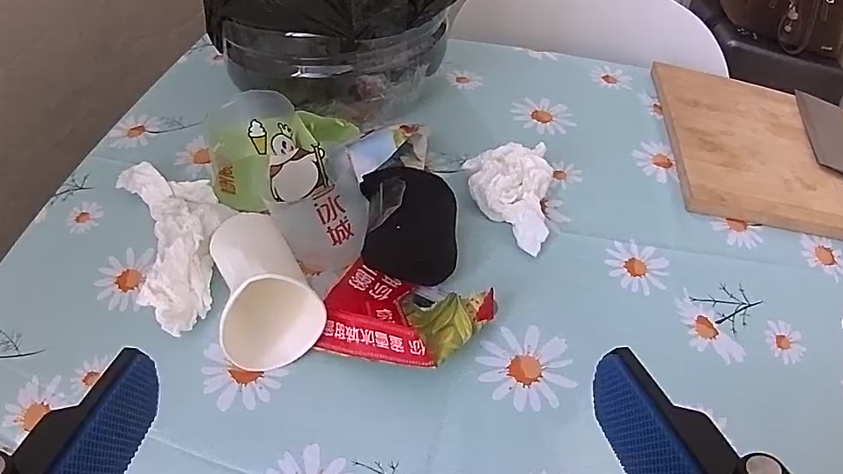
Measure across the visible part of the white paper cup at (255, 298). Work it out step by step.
Actual size ~ 10.1 cm
Endpoints: (216, 232), (293, 361)
Apparent size = sqrt((293 - 216)**2 + (361 - 232)**2) = 150 px
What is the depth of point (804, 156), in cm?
45.3
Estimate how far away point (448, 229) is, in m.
0.373
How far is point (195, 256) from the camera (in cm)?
36.9
